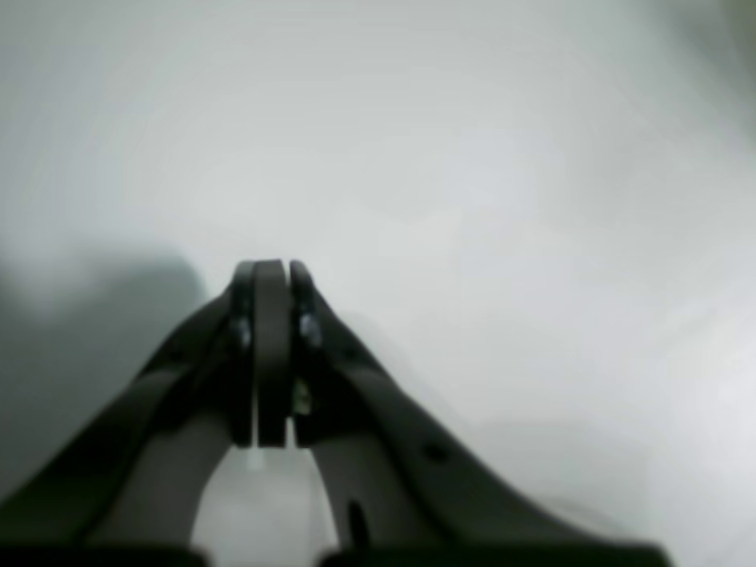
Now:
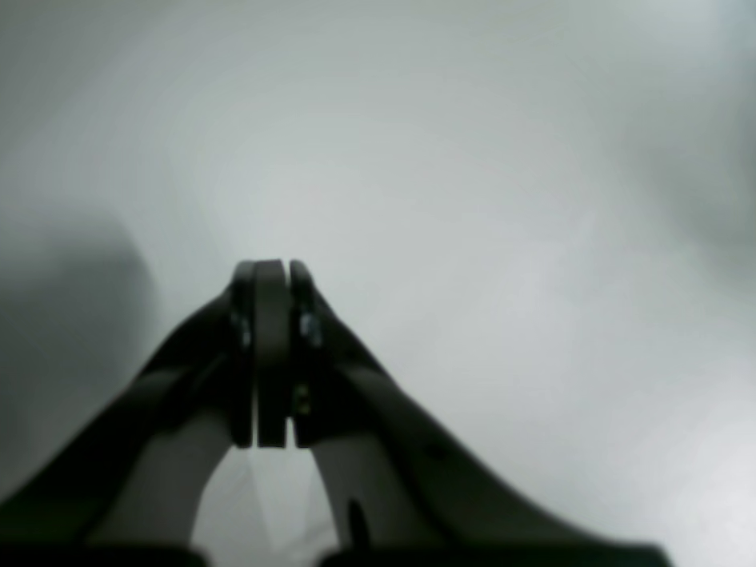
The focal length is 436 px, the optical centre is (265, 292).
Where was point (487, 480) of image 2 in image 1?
on the gripper
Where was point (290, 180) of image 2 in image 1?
[71, 224]
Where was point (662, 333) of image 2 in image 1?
[470, 309]
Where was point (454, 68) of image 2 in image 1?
[204, 53]
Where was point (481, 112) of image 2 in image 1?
[241, 98]
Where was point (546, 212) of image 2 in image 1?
[327, 198]
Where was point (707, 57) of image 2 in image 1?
out of view
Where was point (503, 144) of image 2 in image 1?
[270, 129]
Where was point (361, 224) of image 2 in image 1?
[148, 257]
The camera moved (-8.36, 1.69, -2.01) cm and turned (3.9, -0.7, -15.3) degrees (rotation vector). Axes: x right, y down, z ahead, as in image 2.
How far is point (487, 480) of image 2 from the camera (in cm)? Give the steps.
In image 1: it moves with the camera, so can't triangulate
Depth by eye ≈ 5.7 cm
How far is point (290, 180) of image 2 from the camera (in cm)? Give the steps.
In image 1: (71, 224)
Lens distortion: small
Without the rotation = (71, 224) rotated by (-3.9, 0.7, 15.3) degrees = (100, 207)
Shift in x = 100 - 290 = -190 px
Pixels from centre = 100 - 265 = -165 px
Depth = (focal length * move right - pixels from centre * move ahead) / shift = (436 * (-8.36) - (-165) * (-2.01)) / (-190) = (-3644.96 - 331.65) / (-190) = -3976.61 / (-190) = 20.9 cm
